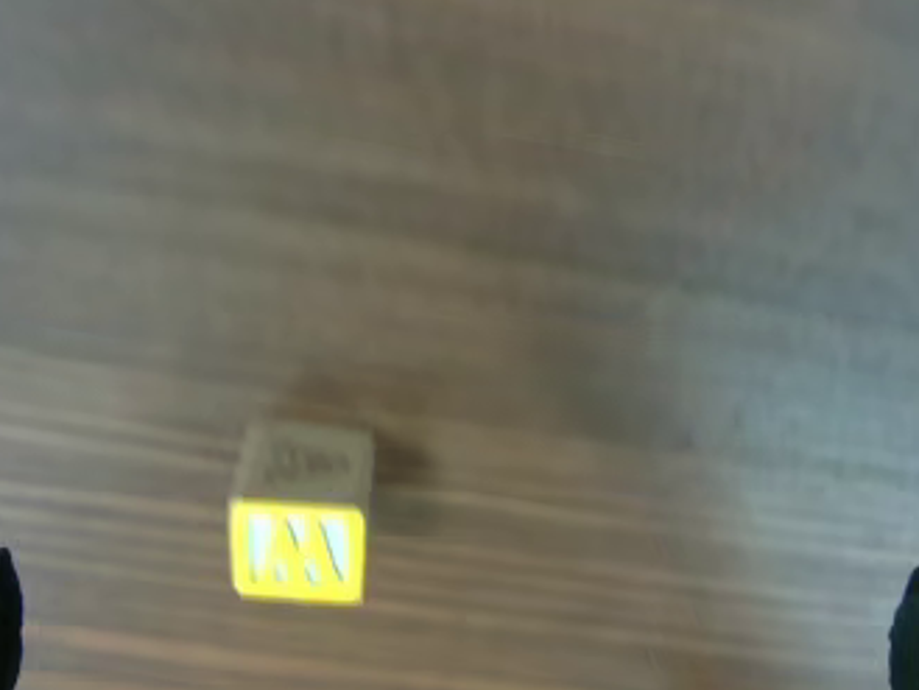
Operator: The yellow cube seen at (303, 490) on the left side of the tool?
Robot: yep
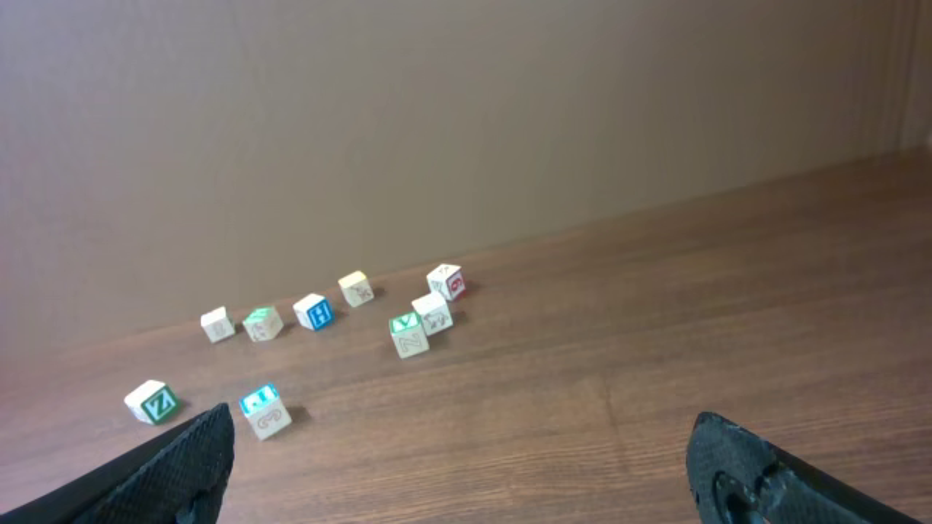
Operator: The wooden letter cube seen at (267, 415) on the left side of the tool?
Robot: yep
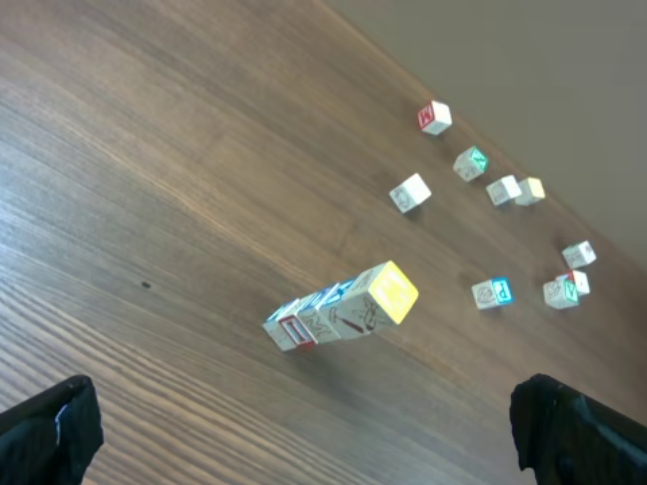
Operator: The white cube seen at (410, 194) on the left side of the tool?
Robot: nope
